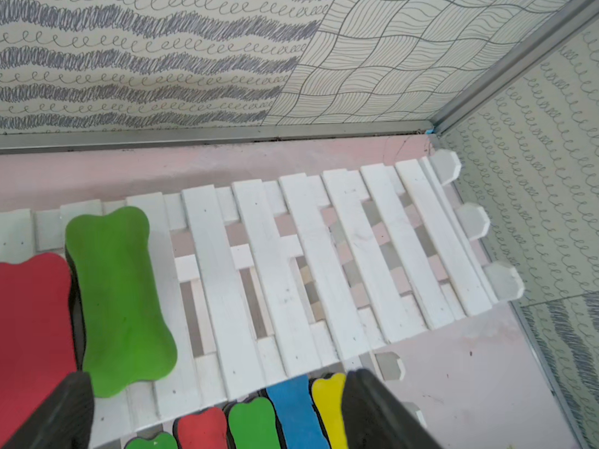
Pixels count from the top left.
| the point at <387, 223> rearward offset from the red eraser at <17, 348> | 12.9 centimetres |
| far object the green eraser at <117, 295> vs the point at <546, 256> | the point at <546, 256> |
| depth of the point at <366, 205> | 26.2 centimetres |
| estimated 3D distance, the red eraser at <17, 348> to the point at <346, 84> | 55.5 centimetres |
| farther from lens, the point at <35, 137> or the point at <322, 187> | the point at <35, 137> |
